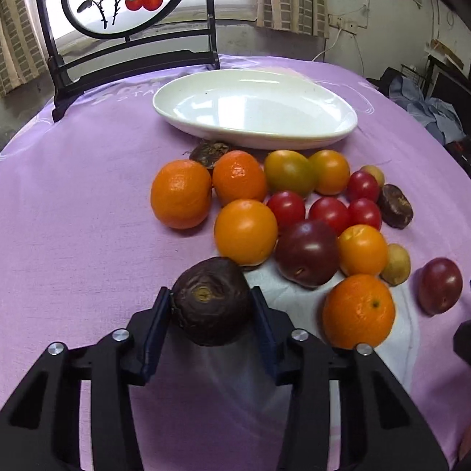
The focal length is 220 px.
<question>Compare the depth of the wrinkled dark fruit at (213, 311) and the oval white plate at (247, 108); which is closer to the camera?</question>
<answer>The wrinkled dark fruit</answer>
<question>Does the width of the wrinkled dark fruit at (213, 311) exceed 0.091 meters? Write 1 for yes and 0 for no.</question>
<answer>0</answer>
<question>The wrinkled dark fruit at (213, 311) to the oval white plate at (247, 108), how far? No need to be exact.</question>
<answer>0.26 meters</answer>
